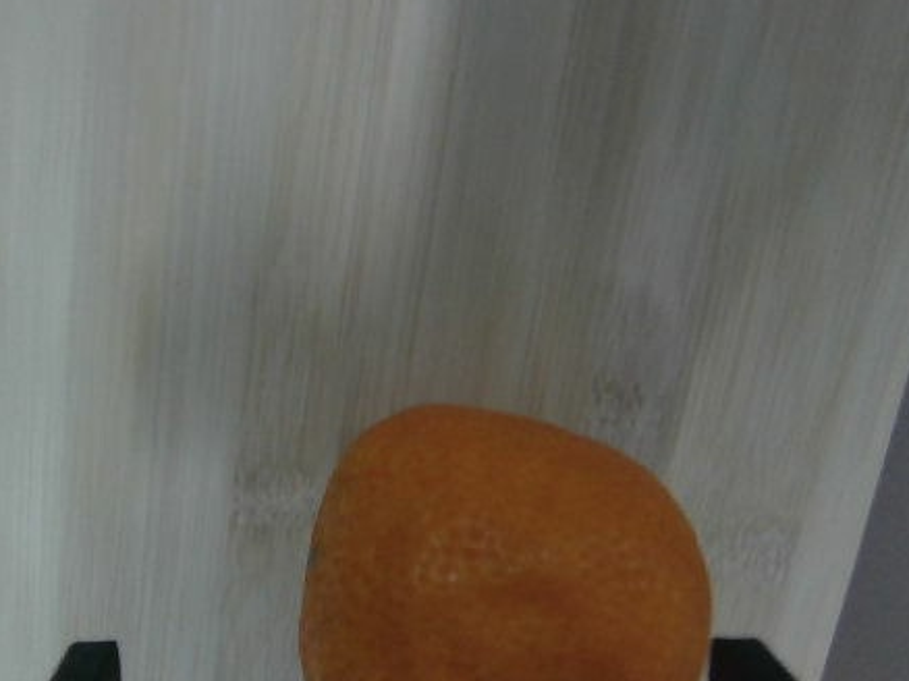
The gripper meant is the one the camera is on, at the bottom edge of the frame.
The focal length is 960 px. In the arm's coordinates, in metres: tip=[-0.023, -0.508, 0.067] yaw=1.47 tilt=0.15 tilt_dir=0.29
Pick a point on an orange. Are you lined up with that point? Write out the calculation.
Orange: at (503, 628)
Where the gripper would land: (406, 664)
Gap right in the picture ≈ 0.015 m
Gap up in the picture ≈ 0.009 m
Picture right, in the arm's axes = (cos(yaw), sin(yaw)) = (cos(1.47), sin(1.47)) = (0.101, 0.995)
Picture up, in the arm's axes = (-sin(yaw), cos(yaw)) = (-0.995, 0.101)
Move = gap right × picture right + gap up × picture up = 0.015 × (0.101, 0.995) + 0.009 × (-0.995, 0.101) = (-0.007, 0.016) m
New position = tip + move = (-0.023, -0.508) + (-0.007, 0.016) = (-0.030, -0.492) m
Distance to move = √((-0.007)² + 0.016²) = 0.017 m
Lined up (within 0.02 m)? 0.017 < 0.02, so yes
